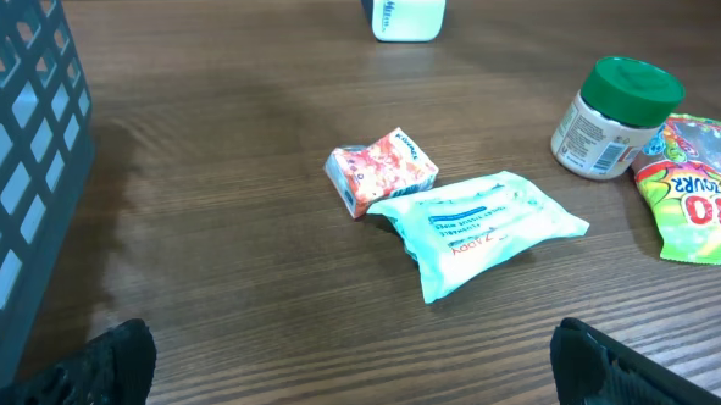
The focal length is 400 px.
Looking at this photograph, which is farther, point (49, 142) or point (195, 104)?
point (195, 104)

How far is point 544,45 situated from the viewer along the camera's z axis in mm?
523

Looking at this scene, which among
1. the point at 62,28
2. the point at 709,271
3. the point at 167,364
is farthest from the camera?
the point at 709,271

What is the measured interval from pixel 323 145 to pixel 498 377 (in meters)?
0.22

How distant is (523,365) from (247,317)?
6.50 inches

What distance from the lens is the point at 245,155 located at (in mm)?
327

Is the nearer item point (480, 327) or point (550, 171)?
point (480, 327)

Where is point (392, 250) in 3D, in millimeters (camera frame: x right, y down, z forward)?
(22, 34, 278)

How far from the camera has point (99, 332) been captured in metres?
0.22

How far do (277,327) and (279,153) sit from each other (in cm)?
15.4

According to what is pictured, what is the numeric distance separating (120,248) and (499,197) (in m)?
0.26

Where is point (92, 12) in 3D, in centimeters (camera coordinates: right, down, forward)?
(-32.4, -22.9, 46.8)

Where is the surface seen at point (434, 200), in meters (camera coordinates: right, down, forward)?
(0.052, -0.001, 0.279)

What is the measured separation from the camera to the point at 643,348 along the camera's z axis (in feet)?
0.81

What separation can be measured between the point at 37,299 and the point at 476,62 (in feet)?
1.53

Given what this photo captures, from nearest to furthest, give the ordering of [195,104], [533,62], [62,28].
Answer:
1. [62,28]
2. [195,104]
3. [533,62]

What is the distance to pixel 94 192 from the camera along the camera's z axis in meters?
0.29

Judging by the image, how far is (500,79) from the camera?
17.81 inches

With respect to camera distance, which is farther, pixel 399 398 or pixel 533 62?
pixel 533 62

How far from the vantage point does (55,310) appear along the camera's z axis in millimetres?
224

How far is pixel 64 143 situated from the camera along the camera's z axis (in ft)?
0.78

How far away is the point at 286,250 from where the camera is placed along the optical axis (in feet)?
0.88

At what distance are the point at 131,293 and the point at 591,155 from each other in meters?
0.36
